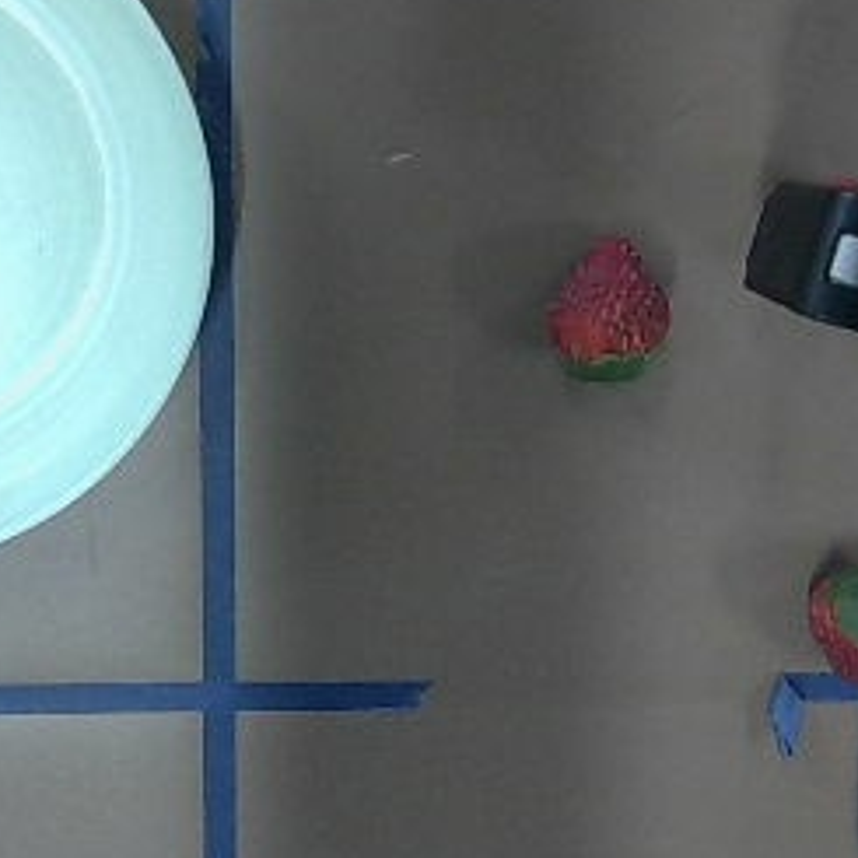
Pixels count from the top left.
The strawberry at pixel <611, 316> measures 3.3 cm across.
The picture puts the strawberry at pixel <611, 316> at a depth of 43.6 cm.
